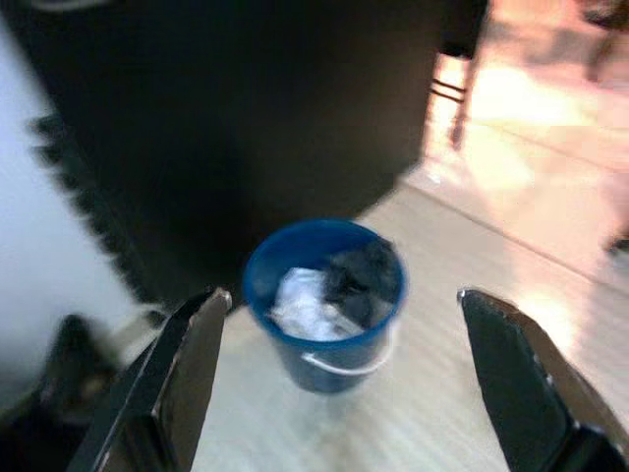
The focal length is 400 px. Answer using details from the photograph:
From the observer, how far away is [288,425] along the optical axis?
2.700ft

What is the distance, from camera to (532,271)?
103.1cm

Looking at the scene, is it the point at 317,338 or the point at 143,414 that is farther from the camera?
the point at 317,338

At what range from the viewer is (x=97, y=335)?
0.878 meters

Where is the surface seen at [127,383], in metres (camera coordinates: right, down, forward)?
(-0.034, 0.026, 0.072)

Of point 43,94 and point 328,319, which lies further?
point 328,319

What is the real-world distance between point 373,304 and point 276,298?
21.1cm

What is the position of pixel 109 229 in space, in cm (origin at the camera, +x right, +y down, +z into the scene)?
(-34.6, -1.0, 67.1)

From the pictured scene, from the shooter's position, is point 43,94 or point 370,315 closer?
point 43,94

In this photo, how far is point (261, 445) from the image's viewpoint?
31.37 inches

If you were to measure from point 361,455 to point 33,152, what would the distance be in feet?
2.486

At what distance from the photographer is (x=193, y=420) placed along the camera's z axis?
81mm

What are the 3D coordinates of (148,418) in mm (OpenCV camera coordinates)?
(-27, 30, 65)

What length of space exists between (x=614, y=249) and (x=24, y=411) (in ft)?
4.795

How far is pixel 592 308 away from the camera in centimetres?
95.1

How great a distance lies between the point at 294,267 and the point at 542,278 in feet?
2.077

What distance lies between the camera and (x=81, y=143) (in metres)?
0.508

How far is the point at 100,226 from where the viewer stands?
2.276ft

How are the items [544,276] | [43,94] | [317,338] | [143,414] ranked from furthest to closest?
[544,276]
[317,338]
[43,94]
[143,414]

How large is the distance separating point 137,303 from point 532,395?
958mm

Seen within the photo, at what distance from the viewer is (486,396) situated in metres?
0.095

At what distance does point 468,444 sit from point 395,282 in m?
0.335

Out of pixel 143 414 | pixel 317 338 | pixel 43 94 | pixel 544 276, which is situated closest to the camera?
pixel 143 414
